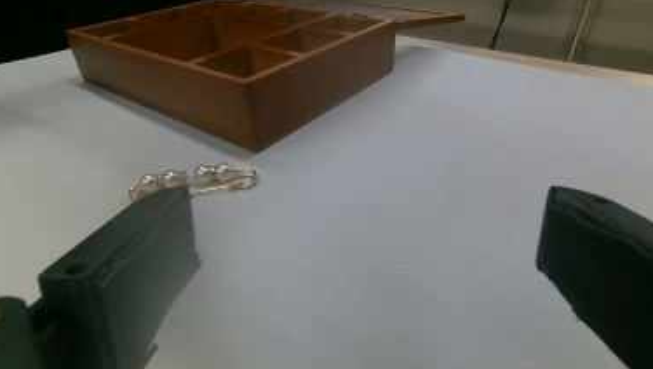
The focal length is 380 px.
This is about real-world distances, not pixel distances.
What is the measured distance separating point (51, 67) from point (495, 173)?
18.73 inches

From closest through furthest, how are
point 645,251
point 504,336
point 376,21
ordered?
point 645,251 → point 504,336 → point 376,21

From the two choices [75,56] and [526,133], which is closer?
[526,133]

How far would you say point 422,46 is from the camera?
429 mm

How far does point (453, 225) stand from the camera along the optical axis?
19.5 centimetres

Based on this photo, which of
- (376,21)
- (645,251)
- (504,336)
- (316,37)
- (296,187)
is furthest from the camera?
(376,21)

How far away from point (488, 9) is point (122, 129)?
138.1cm

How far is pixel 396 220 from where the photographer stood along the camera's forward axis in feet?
0.658

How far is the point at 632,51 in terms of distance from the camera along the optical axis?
44.80 inches

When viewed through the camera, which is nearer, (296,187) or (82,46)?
(296,187)

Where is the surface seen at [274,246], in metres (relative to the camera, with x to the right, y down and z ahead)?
(-0.026, 0.031, 0.189)

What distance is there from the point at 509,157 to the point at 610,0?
4.159 feet

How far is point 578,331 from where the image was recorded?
14.5 cm

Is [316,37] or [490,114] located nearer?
[490,114]

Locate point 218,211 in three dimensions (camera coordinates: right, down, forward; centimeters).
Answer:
(-6.0, 1.5, 21.3)

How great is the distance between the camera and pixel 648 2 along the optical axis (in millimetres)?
1066

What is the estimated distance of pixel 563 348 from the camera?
140 millimetres

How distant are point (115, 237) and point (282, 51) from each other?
0.795 feet

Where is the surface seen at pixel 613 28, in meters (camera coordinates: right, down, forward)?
(0.892, -0.484, 1.141)

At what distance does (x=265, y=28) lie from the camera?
1.189ft

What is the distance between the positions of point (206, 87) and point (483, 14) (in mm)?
1368

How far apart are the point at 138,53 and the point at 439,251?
0.262 metres

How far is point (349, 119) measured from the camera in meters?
0.294
